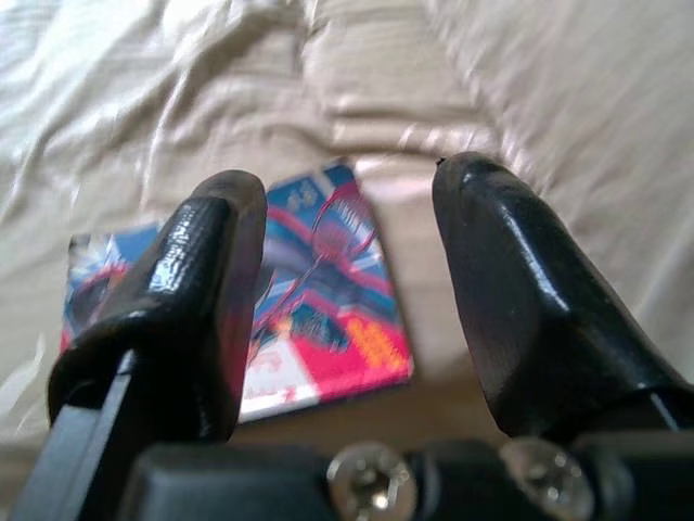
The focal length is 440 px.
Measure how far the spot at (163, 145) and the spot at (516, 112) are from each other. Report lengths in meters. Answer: 0.280
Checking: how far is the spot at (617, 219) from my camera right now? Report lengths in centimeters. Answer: 17.9
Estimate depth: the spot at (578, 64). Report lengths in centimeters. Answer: 20.8
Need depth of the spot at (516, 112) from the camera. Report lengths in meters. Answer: 0.240
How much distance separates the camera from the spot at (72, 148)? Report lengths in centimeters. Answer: 38.3
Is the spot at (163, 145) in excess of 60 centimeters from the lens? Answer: No
